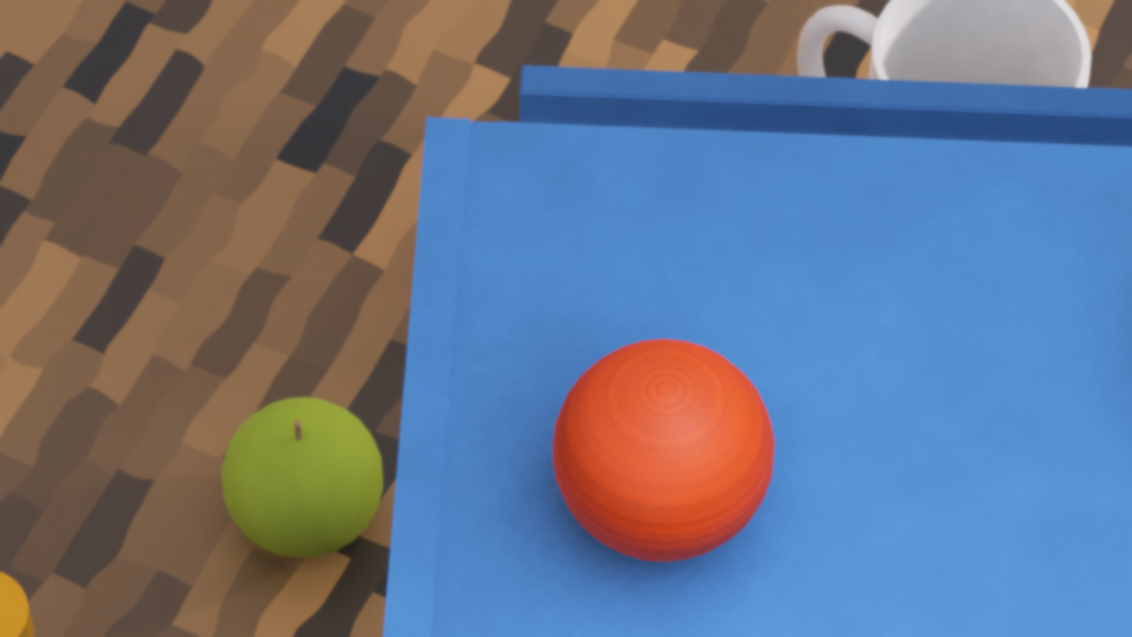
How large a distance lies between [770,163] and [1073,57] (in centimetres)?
46.1

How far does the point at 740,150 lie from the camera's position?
43.36 inches

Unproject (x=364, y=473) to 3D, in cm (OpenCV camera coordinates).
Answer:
(-7.5, 5.8, 148.7)

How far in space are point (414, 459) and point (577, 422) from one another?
65 mm

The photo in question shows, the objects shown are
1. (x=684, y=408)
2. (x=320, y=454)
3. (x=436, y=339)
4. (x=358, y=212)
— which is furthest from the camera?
(x=358, y=212)

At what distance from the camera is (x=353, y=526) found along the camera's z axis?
1490mm

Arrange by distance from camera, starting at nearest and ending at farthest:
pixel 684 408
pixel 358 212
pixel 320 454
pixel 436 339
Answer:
pixel 684 408
pixel 436 339
pixel 320 454
pixel 358 212

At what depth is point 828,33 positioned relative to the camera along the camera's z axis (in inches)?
61.39

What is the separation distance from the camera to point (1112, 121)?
1.301 meters

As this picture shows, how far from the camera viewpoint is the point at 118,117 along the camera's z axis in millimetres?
1636

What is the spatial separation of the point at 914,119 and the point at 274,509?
313 mm

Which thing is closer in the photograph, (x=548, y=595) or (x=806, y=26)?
(x=548, y=595)

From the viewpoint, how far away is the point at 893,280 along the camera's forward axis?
1077 millimetres

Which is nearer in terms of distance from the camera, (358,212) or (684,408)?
(684,408)

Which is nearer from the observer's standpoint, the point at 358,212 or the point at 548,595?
the point at 548,595

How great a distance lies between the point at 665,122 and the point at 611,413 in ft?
1.103

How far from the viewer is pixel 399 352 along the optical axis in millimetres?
1571

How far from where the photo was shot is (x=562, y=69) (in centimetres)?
130.8

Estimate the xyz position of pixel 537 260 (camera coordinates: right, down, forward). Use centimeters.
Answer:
(-0.8, -1.6, 108.0)

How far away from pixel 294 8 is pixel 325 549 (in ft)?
0.920

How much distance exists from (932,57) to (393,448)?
0.871 feet

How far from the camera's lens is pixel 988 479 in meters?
1.041

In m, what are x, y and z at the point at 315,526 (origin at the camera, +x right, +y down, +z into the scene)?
(-0.094, 0.078, 1.480)
